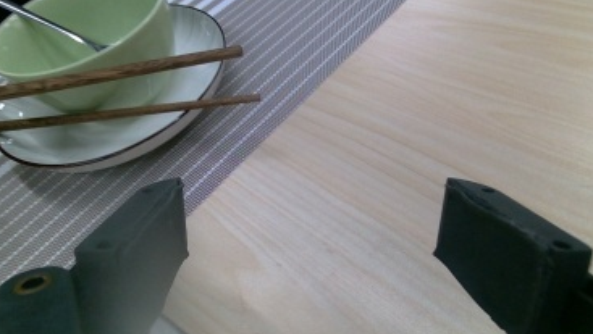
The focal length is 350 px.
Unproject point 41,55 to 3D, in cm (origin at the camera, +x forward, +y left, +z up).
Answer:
(25.5, 19.1, 8.4)

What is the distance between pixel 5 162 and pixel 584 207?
382 millimetres

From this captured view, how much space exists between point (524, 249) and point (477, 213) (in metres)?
0.012

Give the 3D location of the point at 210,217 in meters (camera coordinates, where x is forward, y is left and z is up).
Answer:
(0.208, 0.051, -0.030)

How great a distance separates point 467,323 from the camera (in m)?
0.157

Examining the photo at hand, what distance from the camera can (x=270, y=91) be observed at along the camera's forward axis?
26.6cm

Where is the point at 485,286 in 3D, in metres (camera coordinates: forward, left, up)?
(0.077, -0.041, -0.026)

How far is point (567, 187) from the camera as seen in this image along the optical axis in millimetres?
188

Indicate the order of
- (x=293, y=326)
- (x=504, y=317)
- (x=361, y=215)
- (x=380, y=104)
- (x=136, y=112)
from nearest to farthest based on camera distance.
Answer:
(x=504, y=317)
(x=293, y=326)
(x=361, y=215)
(x=136, y=112)
(x=380, y=104)

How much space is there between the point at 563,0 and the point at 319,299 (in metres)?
0.291

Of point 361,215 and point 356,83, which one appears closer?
point 361,215

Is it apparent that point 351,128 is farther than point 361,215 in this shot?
Yes

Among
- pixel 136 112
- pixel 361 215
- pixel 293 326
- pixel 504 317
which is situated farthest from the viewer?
pixel 136 112

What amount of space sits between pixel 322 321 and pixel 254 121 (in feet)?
0.465

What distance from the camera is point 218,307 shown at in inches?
6.91

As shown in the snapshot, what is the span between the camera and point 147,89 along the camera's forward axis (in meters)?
0.237

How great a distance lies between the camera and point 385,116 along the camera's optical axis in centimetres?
23.5

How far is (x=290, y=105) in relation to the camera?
25.4 cm

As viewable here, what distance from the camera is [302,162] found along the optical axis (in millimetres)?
223

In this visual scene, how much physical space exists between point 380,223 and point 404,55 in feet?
0.465

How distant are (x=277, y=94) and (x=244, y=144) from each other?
50 millimetres

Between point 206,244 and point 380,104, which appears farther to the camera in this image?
point 380,104

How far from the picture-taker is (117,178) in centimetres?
23.7
